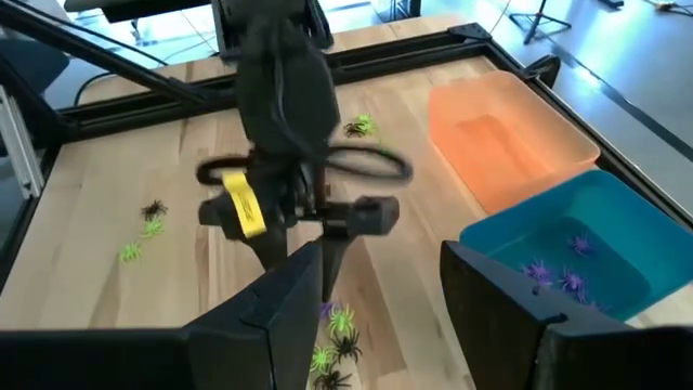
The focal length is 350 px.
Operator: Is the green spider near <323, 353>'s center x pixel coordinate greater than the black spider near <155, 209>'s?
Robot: yes
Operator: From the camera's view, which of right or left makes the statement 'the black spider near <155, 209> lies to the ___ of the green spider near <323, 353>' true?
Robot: left
